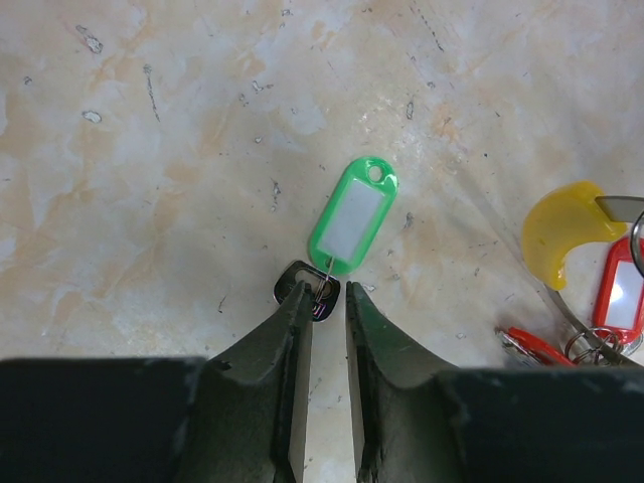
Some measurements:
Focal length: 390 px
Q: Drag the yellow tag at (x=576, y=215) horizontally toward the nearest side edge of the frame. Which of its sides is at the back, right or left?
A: left
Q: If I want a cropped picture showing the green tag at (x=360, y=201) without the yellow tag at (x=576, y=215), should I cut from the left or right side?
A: right
